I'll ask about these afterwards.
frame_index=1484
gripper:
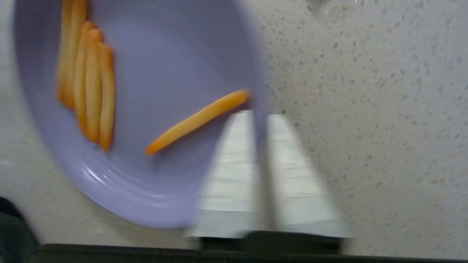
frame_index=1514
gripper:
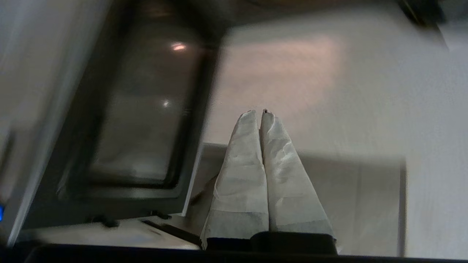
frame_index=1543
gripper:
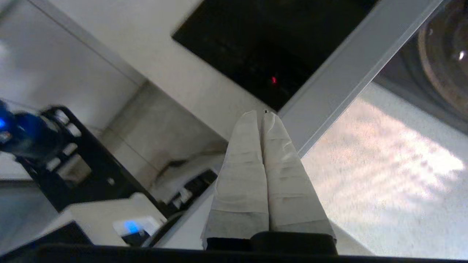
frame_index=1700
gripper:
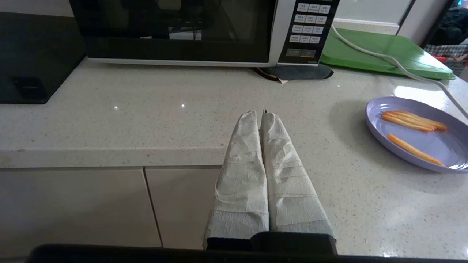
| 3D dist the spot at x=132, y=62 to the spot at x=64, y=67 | 14.7 cm |
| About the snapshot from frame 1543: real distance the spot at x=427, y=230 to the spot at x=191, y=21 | 57.9 cm |
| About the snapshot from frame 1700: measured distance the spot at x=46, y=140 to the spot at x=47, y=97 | 11.7 cm |
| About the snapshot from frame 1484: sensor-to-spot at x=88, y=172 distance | 19.6 cm |
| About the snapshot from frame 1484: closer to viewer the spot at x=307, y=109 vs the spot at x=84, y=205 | The spot at x=307, y=109 |
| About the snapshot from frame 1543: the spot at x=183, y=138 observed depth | 120.0 cm |
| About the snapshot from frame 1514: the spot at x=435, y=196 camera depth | 33.6 cm |
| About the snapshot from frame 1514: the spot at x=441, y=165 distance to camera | 34.1 cm |
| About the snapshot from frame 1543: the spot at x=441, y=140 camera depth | 40.2 cm |
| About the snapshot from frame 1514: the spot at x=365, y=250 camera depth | 35.8 cm |
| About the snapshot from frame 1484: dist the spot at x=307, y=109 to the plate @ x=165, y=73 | 10.9 cm |
